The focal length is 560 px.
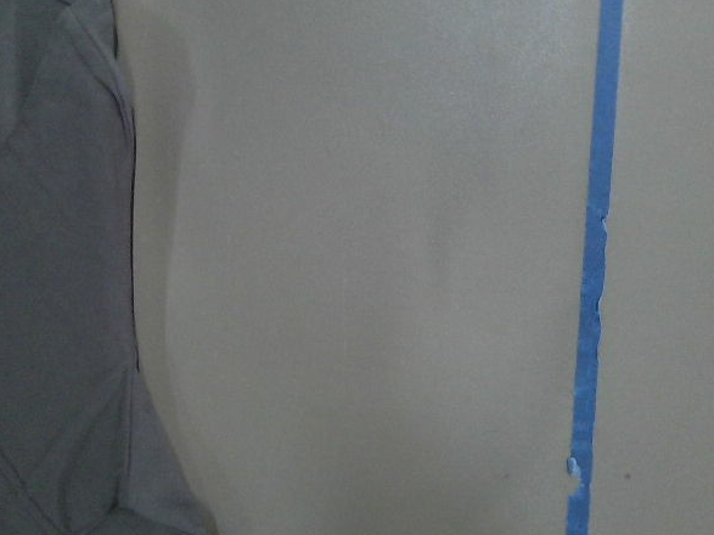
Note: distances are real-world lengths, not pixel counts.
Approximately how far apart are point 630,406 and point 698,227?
8.9 cm

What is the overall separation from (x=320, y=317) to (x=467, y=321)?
0.072m

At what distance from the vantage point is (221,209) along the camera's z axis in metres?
0.281

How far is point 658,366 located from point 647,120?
0.376ft

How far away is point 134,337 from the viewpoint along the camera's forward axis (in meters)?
0.282

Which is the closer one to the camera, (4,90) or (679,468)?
(679,468)

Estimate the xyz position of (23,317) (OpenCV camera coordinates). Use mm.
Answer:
(-172, 26, 287)

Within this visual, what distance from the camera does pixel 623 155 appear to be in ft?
0.870

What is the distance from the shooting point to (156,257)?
0.284 metres

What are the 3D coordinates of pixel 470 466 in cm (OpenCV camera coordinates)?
(5.5, 9.6, 27.2)

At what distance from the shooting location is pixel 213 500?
28.2 centimetres

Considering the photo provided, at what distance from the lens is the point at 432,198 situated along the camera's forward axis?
0.273m

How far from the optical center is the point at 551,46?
0.878 feet

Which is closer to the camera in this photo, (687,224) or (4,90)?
(687,224)

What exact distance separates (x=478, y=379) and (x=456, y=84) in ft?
0.467

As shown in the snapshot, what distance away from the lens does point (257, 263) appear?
0.280 metres

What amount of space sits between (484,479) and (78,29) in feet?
0.998

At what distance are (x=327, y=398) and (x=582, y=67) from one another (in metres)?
0.199

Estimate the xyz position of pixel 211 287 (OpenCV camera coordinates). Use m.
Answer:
(-0.073, 0.010, 0.282)

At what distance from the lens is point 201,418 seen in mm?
282
